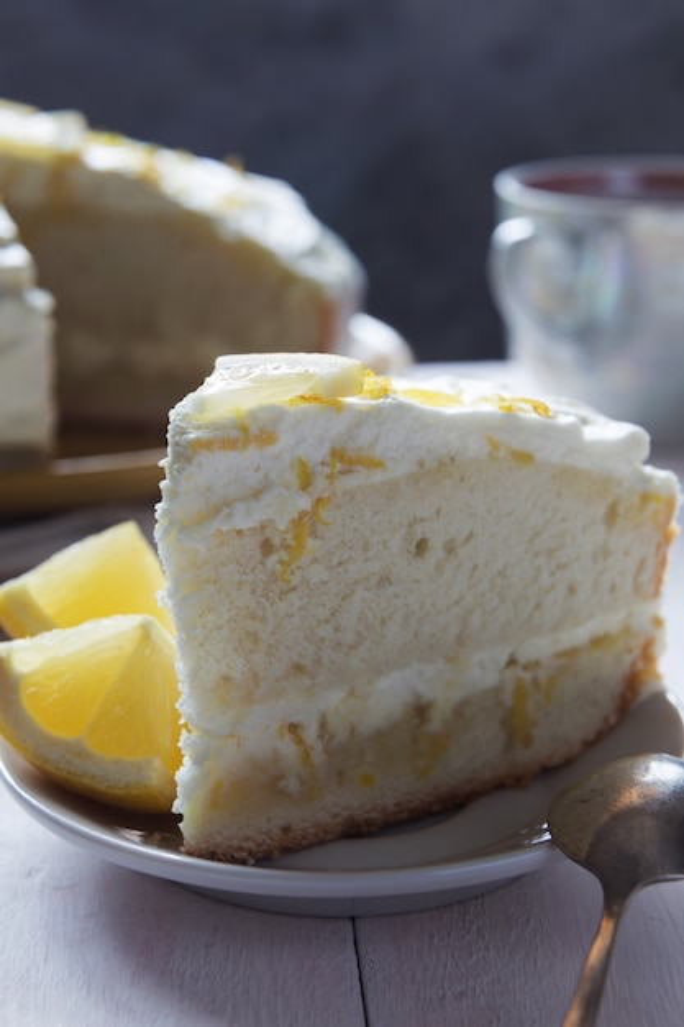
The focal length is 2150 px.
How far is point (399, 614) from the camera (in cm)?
40.4
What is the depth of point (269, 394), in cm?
37.6
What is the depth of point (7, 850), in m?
0.406
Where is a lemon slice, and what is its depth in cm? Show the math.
Pixel: (274, 381)
Endpoints: (186, 401), (364, 369)
Size in the image = sqrt((364 - 186)^2 + (401 - 369)^2) = 181 px
Physical size ≈ 3.2 cm
Distance from the camera = focal length * physical size / size in the image = 2150 * 3.2 / 181 = 38.0 cm
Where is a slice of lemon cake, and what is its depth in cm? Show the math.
Pixel: (397, 596)
Endpoints: (181, 689), (668, 473)
Size in the image = sqrt((668 - 181)^2 + (689 - 473)^2) = 533 px
Physical size ≈ 9.9 cm
Distance from the camera = focal length * physical size / size in the image = 2150 * 9.9 / 533 = 39.9 cm
